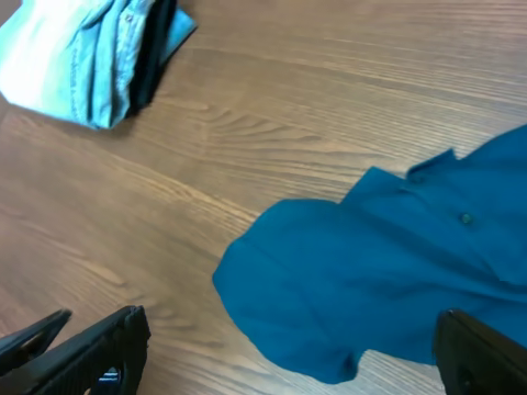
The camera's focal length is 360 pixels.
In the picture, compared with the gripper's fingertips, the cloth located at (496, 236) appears higher.
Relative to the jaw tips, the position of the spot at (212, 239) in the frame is higher.
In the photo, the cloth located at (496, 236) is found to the right of the gripper.
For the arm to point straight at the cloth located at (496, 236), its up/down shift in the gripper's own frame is 89 millimetres down.
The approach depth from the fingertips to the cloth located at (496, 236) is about 195 millimetres.
